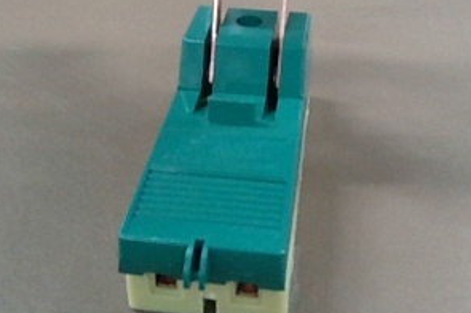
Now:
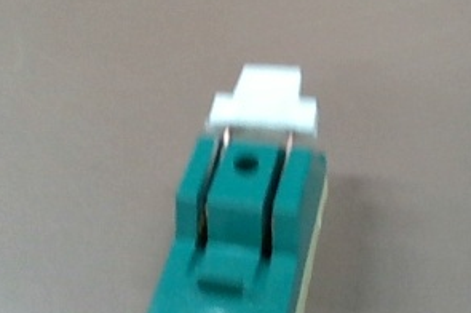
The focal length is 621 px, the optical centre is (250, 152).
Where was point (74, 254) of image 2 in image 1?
[52, 146]
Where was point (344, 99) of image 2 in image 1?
[312, 40]
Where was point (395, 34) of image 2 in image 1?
[351, 0]
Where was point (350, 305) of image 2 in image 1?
[345, 175]
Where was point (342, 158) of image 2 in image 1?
[318, 78]
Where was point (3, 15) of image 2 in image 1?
out of view
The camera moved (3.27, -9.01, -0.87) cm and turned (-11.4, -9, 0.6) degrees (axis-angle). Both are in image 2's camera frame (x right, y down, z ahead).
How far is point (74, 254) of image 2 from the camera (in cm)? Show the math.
Same point in image 1: (52, 146)
Lens distortion: small
Without the rotation = (52, 146) rotated by (11.4, 9, -0.6) degrees = (152, 24)
Disparity in y = 24 − 254 = -230 px
Pixels from centre = 24 − 152 = -128 px
Depth = (focal length × move down − pixels from centre × move ahead) / disparity = (621 × (-9.01) − (-128) × (-0.87)) / (-230) = (-5595.21 − 111.36) / (-230) = -5706.57 / (-230) = 24.8 cm
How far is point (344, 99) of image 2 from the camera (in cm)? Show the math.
Same point in image 1: (312, 40)
Lens distortion: small
Without the rotation = (312, 40) rotated by (11.4, 9, -0.6) degrees = (418, -101)
Disparity in y = -101 − 99 = -200 px
Pixels from centre = -101 − 152 = -253 px
Depth = (focal length × move down − pixels from centre × move ahead) / disparity = (621 × (-9.01) − (-253) × (-0.87)) / (-200) = (-5595.21 − 220.11) / (-200) = -5815.32 / (-200) = 29.1 cm
